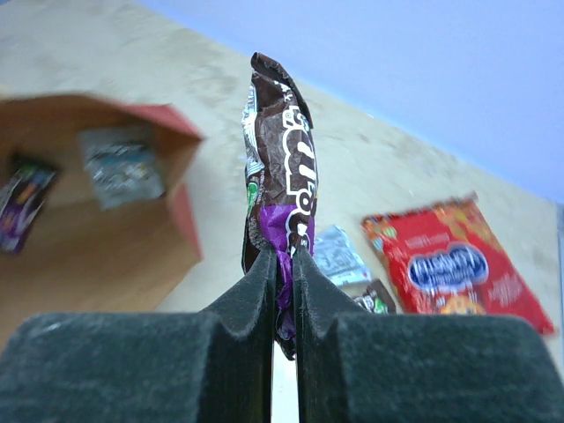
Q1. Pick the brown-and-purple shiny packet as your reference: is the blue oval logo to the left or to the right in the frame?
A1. right

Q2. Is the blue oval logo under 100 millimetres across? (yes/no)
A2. yes

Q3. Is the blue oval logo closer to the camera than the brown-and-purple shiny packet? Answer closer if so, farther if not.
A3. farther

